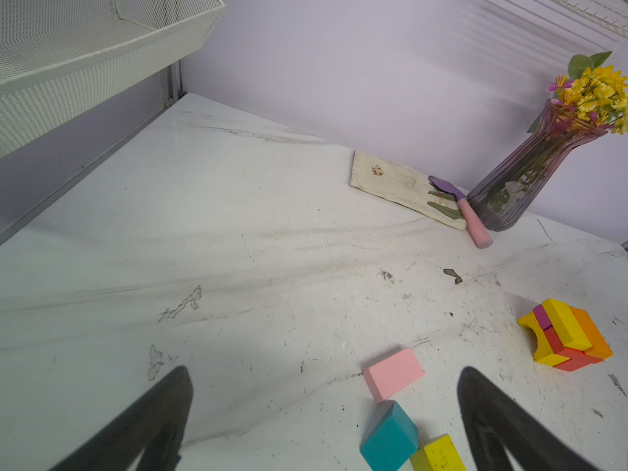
- the yellow brick near [440, 447] lateral offset from jaws: right 9.8 cm
- tool tip to the pink block near [395, 371]: 20.9 cm
- sideways move to the yellow block near [568, 329]: right 30.2 cm
- the yellow block near [568, 329] along-axis offset from the fingertips: 17.8 cm
- tool tip to the orange block near [599, 350]: 41.0 cm
- vertical aim offset for the yellow brick near [440, 447], gripper frame: down 16.6 cm
